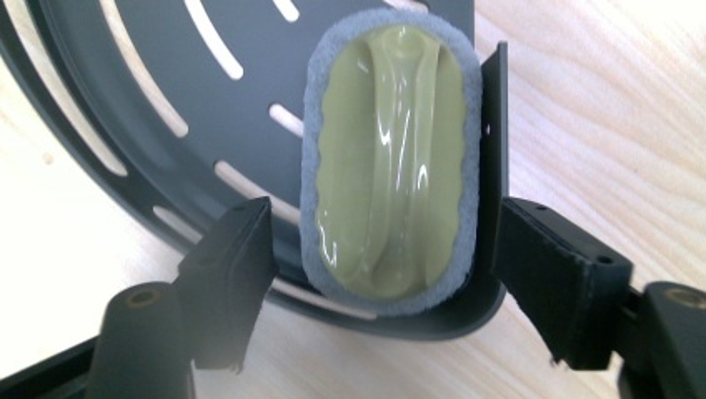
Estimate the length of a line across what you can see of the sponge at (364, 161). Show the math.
True span ≈ 7.6 cm
Endpoints: (303, 159), (476, 165)
Span in the image = √((476 − 303)² + (165 − 159)²) = 173 px
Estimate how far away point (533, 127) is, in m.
0.188
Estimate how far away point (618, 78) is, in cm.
18.6
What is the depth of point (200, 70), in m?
0.185
